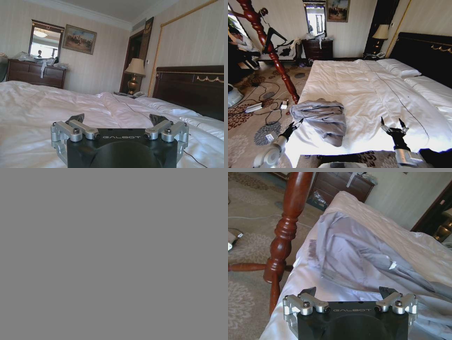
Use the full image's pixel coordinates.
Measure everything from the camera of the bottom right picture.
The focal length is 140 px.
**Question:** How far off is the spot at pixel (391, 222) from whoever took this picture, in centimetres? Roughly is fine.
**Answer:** 152 centimetres or so.

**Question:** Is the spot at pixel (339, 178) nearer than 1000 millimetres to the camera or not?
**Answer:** no

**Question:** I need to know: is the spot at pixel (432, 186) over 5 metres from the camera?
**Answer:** no

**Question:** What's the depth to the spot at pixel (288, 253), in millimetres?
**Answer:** 754 millimetres or so.

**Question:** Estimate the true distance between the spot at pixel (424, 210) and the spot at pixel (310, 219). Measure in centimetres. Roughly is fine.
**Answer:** Close to 300 centimetres.

